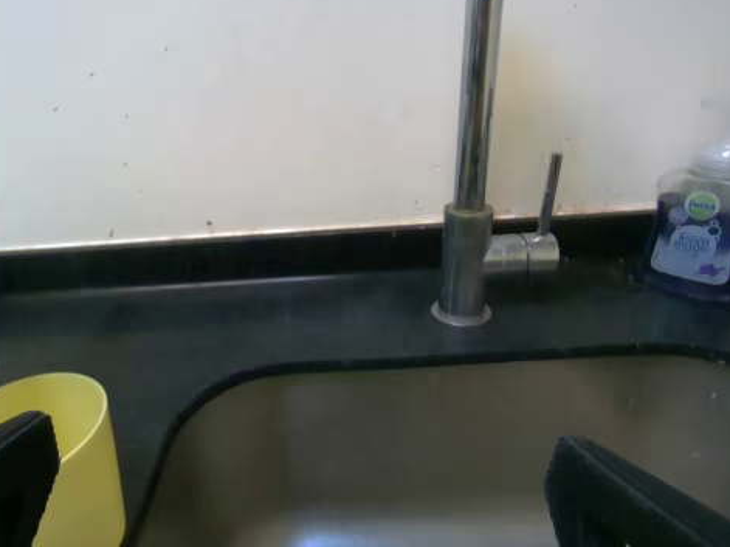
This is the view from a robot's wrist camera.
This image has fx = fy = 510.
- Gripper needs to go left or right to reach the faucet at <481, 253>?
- Aligning the TCP with the faucet at <481, 253> requires a shift to the right.
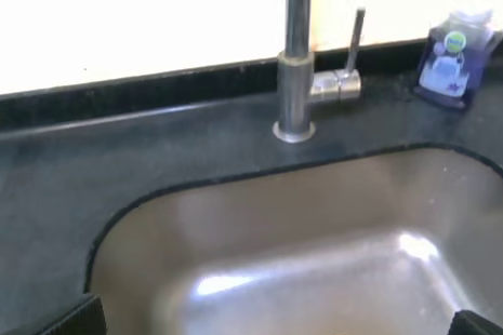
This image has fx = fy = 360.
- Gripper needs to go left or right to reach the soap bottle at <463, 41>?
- Aligning the TCP with the soap bottle at <463, 41> requires a shift to the right.
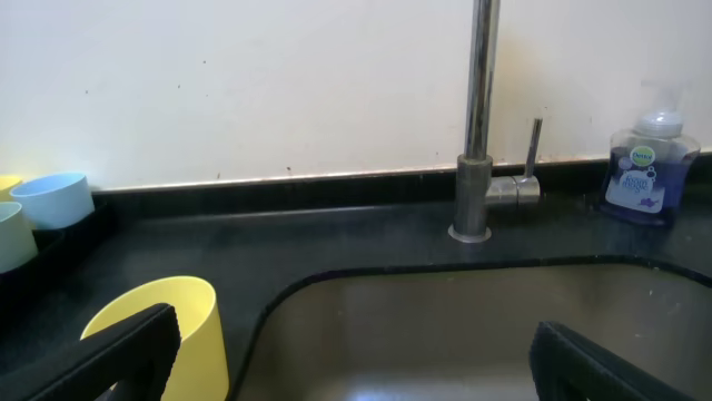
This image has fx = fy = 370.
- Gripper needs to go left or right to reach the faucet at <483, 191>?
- Aligning the TCP with the faucet at <483, 191> requires a shift to the right.
